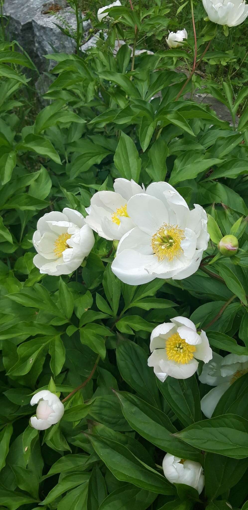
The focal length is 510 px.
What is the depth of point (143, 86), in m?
1.098
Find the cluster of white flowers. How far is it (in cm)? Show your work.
Location: (149, 230)
Edge pixels: (92, 198), (200, 260)
Apparent size = √((200 − 92)² + (260 − 198)²) = 125 px
Physical size ≈ 17.6 cm
Depth = focal length × physical size ÷ apparent size = 510 × 17.6 ÷ 125 = 71.8 cm
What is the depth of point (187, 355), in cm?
71.0
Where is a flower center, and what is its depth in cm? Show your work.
Location: (168, 242)
Edge pixels: (161, 260), (173, 226)
Apparent size = √((173 − 161)² + (260 − 226)²) = 36 px
Physical size ≈ 5.3 cm
Depth = focal length × physical size ÷ apparent size = 510 × 5.3 ÷ 36 = 75.1 cm
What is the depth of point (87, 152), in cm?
108.7
